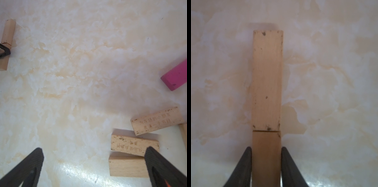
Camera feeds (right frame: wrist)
**Question:** Less than 4 cm from the camera: is that where the plain wooden block at (266, 162) is?
**Answer:** No.

**Question:** At what distance from the camera does point (214, 110) appear? (in cm) Just the number.
**Answer:** 9.0

**Question:** How much distance separates the camera from point (286, 86)? (in cm) Just the number.
**Answer:** 10.0

**Question:** Give me the range from the camera to point (207, 49). (in cm) Just the number.
**Answer:** 8.8

